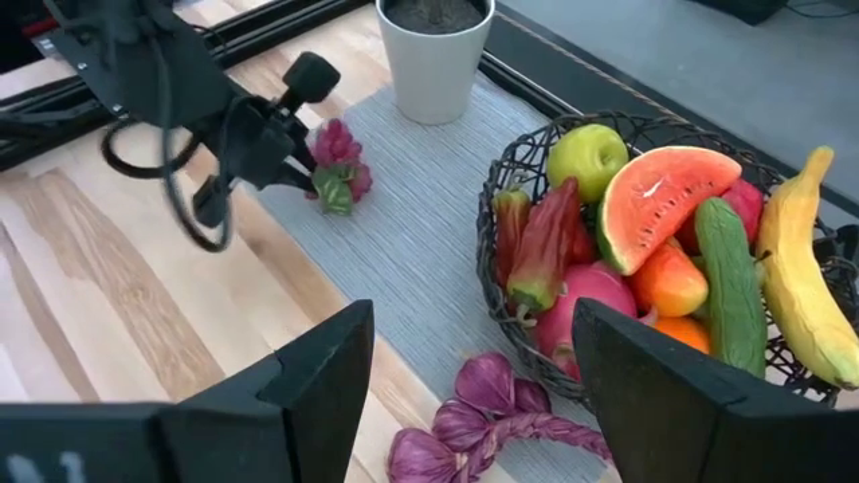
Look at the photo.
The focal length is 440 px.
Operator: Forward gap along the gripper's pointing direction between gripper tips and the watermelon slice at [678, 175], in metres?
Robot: 0.272 metres.
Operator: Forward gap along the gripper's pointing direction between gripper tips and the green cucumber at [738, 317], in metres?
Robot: 0.184 metres.
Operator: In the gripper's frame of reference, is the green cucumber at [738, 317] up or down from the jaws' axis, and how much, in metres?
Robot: 0.108 metres down.
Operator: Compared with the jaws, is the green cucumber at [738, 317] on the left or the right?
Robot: Right.
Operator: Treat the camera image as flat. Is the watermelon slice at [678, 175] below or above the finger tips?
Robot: Above.
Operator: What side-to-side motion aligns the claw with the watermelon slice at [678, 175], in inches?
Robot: 7.9 inches right.
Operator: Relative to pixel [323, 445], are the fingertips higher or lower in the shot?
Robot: Higher.
